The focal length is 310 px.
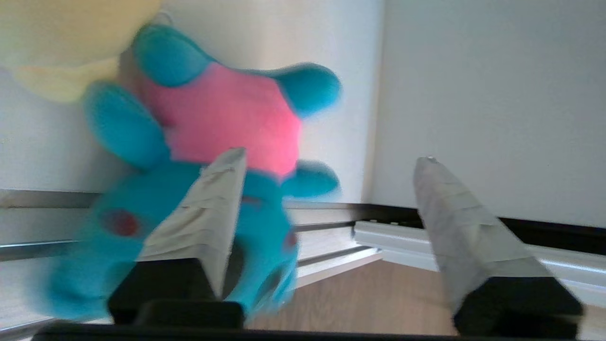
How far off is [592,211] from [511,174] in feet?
0.270

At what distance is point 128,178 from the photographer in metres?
0.193

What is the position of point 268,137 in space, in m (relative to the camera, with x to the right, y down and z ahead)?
(-0.022, -0.024, 0.197)

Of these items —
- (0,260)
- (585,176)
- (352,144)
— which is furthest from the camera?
(352,144)

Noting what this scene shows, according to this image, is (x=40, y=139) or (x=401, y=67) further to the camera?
(x=401, y=67)

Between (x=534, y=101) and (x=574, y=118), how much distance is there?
4.3cm

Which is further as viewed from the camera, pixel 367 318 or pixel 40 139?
pixel 367 318

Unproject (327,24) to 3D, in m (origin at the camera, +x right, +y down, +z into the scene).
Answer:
(0.029, -0.188, 0.385)

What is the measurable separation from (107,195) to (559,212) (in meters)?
0.433

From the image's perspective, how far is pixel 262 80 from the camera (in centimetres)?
19.5

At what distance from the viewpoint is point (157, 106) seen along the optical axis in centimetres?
18.4

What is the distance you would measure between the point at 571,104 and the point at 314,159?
0.295 metres

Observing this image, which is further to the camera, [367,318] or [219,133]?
[367,318]

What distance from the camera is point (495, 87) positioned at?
387mm

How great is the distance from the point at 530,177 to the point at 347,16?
1.010 feet

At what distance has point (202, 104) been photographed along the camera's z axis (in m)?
0.184

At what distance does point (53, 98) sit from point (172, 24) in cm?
9.4

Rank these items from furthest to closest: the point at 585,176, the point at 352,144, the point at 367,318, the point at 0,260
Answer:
1. the point at 367,318
2. the point at 352,144
3. the point at 585,176
4. the point at 0,260

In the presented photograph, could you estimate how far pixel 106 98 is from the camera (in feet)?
0.527

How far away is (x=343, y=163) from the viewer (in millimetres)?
429

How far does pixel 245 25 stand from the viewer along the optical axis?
0.277 m

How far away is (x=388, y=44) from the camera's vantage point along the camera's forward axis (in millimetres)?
483

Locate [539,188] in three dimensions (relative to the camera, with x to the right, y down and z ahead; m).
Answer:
(0.272, 0.016, 0.352)
